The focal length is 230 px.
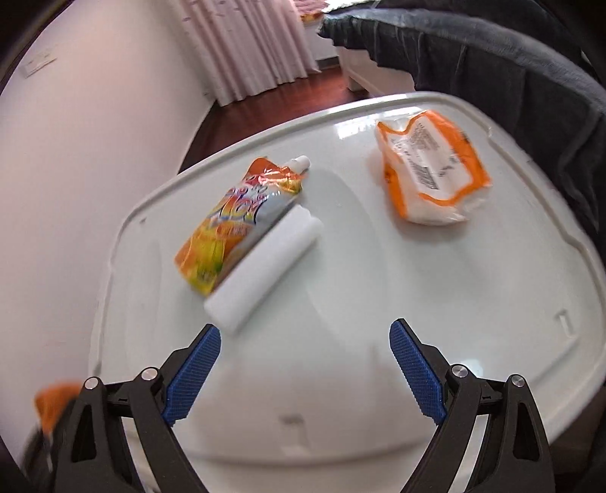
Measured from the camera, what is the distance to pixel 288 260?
189 millimetres

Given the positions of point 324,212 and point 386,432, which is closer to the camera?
point 386,432

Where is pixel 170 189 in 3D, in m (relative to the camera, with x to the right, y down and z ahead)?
(-0.223, -0.122, 0.324)

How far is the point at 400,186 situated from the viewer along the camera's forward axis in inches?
6.70

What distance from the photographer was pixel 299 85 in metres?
1.33

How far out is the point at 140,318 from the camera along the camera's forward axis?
0.719ft

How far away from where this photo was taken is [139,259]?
0.888 ft

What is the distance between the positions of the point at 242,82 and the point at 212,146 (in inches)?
25.91

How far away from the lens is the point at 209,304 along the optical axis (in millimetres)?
167

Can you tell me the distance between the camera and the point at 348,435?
0.12 m

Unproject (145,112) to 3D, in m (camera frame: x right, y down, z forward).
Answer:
(-0.735, -0.690, 0.704)

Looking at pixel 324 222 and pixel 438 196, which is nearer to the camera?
pixel 438 196

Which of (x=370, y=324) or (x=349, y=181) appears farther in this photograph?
(x=349, y=181)

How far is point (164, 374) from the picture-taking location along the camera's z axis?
67 millimetres

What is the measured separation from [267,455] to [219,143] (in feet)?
4.75

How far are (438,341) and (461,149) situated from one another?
0.14 meters

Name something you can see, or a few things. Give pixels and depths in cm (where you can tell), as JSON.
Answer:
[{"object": "wipes pack", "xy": [427, 170], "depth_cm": 16.2}, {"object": "lid", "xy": [378, 303], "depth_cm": 15.6}, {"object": "sock", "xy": [53, 402]}, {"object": "foam block", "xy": [265, 269], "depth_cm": 18.1}]

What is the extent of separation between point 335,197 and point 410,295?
0.12 meters
